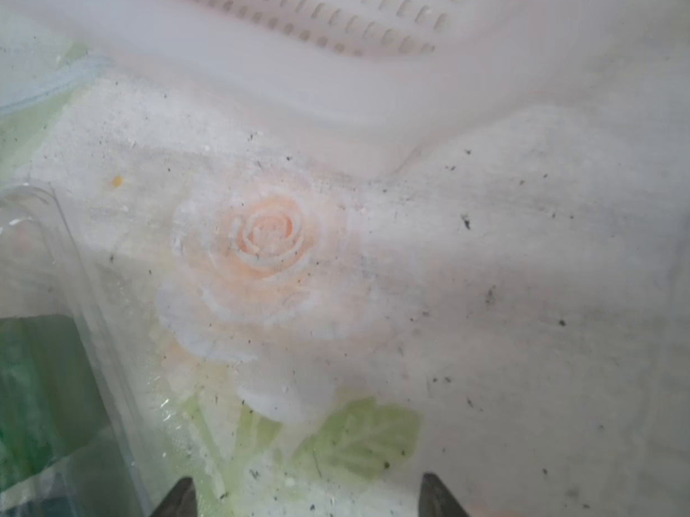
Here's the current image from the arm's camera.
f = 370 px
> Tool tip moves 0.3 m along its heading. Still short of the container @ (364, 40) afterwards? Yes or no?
No.
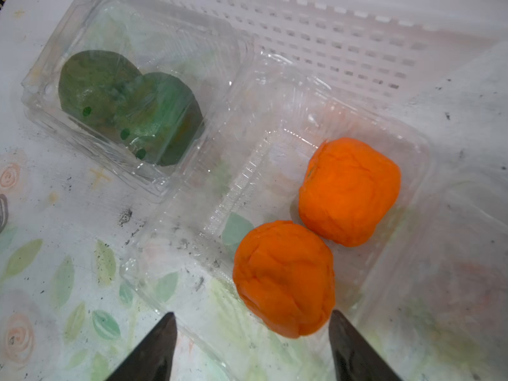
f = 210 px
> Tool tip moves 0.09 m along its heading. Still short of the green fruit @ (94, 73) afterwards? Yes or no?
Yes.
